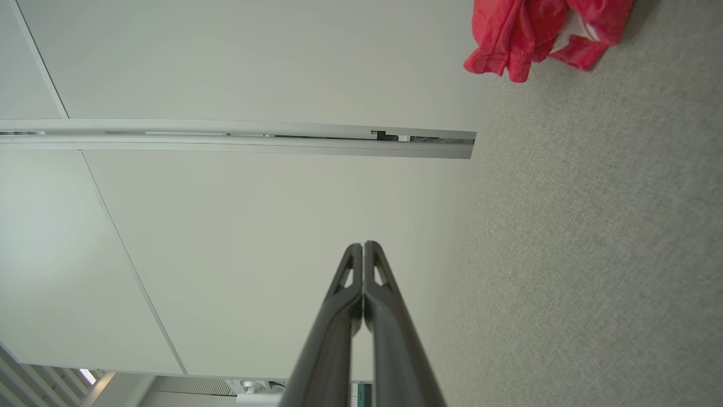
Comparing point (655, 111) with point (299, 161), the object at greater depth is point (299, 161).
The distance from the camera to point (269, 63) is four hundred thirty-two millimetres.
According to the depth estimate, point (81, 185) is five hundred thirty-seven millimetres from the camera.
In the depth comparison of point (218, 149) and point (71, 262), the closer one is point (218, 149).
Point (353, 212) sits five hundred fifty-nine millimetres from the camera.
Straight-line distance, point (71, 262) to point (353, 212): six hundred eighty-nine millimetres.
